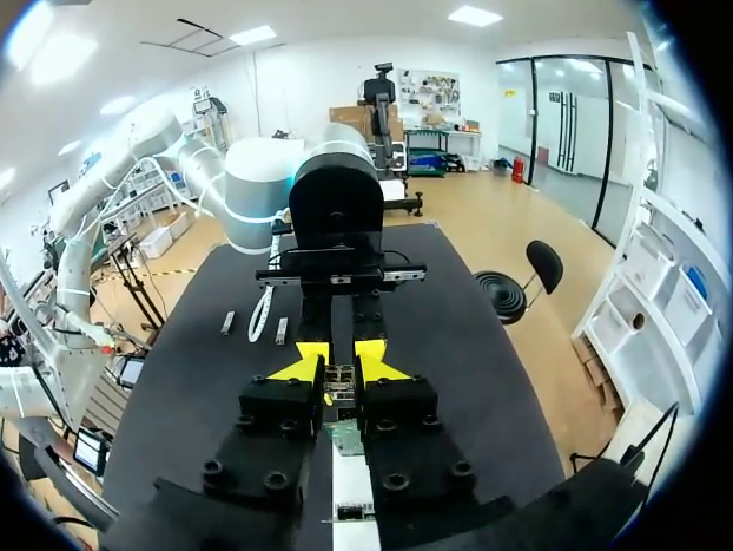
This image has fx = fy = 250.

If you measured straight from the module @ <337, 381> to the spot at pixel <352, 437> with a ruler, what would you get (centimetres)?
About 10.2 centimetres.
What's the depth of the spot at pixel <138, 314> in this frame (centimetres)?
About 144.6 centimetres.
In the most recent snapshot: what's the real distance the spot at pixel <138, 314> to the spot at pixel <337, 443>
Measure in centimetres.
About 230.7 centimetres.
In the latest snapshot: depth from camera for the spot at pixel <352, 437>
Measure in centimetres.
About 17.5 centimetres.
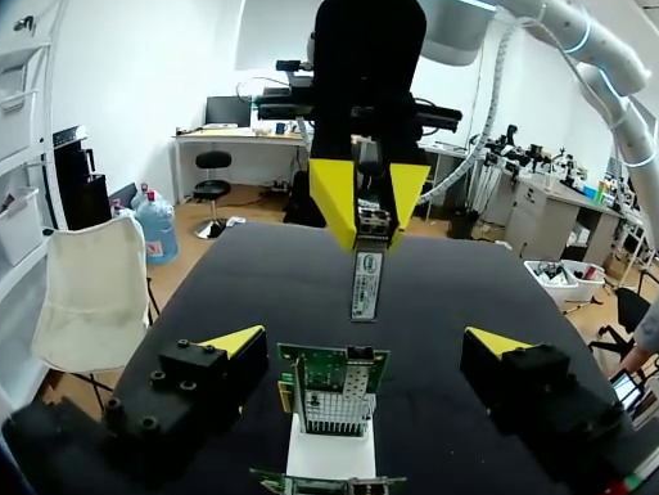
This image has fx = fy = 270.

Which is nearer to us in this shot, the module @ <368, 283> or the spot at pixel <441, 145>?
The module @ <368, 283>.
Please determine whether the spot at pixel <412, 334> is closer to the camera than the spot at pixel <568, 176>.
Yes.
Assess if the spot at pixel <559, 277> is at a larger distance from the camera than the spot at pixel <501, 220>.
No.
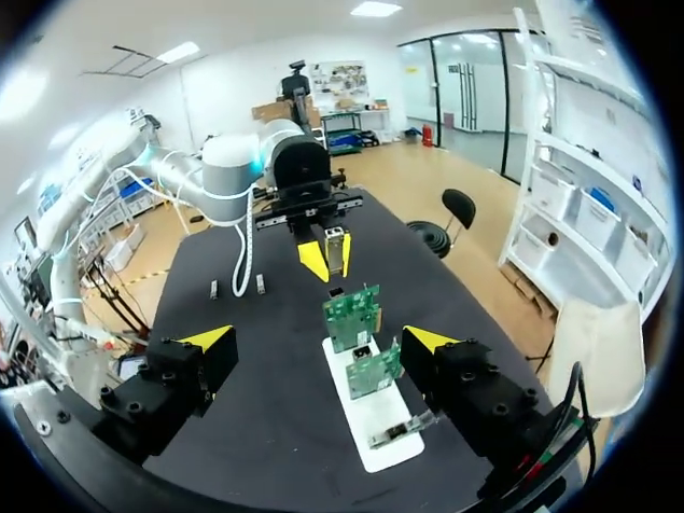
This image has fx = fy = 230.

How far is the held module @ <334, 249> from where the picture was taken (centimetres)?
About 20.0 centimetres.
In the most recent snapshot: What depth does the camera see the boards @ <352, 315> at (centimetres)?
About 26.2 centimetres.
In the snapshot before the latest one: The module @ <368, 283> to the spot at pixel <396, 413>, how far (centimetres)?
About 19.9 centimetres.
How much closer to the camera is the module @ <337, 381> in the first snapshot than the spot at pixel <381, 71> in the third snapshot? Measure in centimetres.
301.4 centimetres.
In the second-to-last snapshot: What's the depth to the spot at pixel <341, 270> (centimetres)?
About 47.6 centimetres.
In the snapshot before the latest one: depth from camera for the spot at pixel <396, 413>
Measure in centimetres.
About 24.5 centimetres.
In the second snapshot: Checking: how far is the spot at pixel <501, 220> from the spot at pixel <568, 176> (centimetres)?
About 109.5 centimetres.
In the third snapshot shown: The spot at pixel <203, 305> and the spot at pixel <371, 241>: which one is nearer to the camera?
The spot at pixel <203, 305>.
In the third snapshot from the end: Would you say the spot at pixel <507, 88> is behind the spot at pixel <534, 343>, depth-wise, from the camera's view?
Yes.
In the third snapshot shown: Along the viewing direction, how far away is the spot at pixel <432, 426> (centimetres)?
About 22.6 centimetres.
